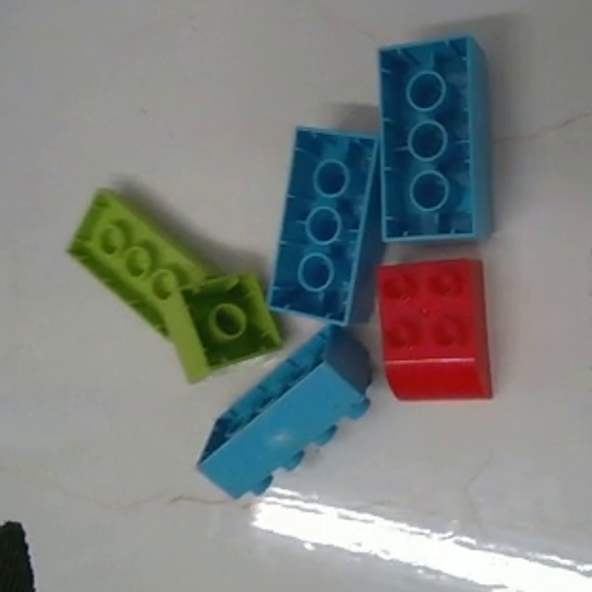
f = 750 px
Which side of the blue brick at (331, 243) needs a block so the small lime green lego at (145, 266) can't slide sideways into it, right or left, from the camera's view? left
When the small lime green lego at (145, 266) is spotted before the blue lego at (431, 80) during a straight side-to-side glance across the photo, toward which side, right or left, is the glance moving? right
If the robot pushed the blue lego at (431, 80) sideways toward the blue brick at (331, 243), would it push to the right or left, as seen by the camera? left
